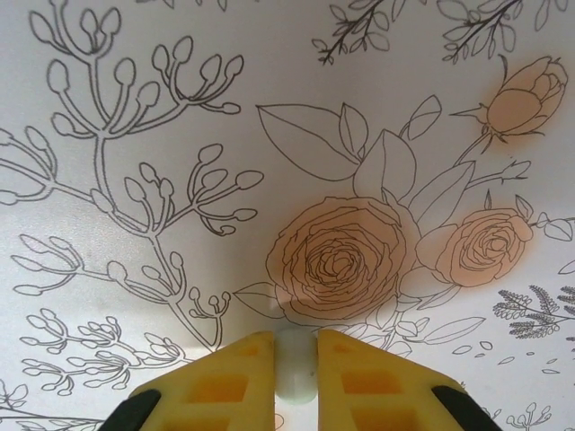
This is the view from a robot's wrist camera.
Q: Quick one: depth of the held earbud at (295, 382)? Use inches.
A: The held earbud at (295, 382) has a depth from the camera of 4in.
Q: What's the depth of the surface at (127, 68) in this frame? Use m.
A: The z-distance from the camera to the surface at (127, 68) is 0.06m.
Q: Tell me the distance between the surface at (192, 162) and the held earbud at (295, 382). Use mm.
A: As the crow flies, the surface at (192, 162) to the held earbud at (295, 382) is 62mm.
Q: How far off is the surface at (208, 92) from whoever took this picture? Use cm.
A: The depth of the surface at (208, 92) is 7cm.
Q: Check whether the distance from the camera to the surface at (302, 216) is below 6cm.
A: No.
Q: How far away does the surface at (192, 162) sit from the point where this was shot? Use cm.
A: The surface at (192, 162) lies at roughly 7cm from the camera.
